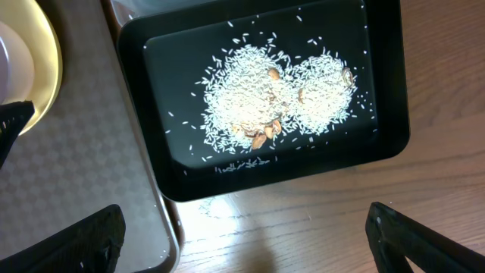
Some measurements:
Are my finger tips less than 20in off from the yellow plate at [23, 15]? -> yes
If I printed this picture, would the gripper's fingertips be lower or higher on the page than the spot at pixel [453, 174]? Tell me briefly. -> The gripper's fingertips are lower in the picture.
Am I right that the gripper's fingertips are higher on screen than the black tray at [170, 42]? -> No.
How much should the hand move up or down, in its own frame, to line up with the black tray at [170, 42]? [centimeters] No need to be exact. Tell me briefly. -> Move 5cm up.
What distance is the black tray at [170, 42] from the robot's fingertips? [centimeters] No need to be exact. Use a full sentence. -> Measured at the fingertips, my distance to the black tray at [170, 42] is 23cm.
